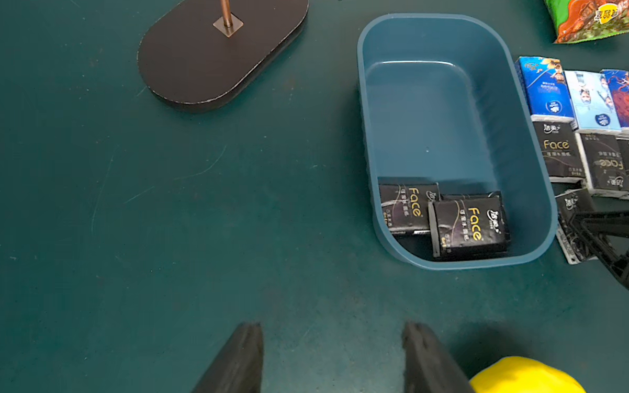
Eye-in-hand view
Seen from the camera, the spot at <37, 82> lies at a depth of 37 centimetres.
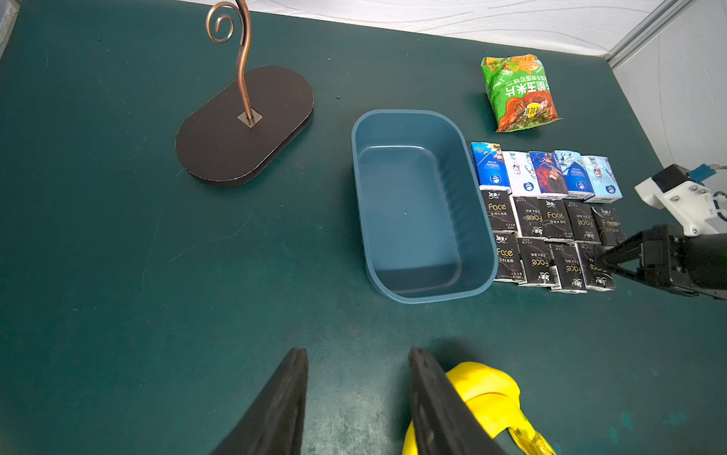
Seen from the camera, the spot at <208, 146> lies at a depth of 34 centimetres.
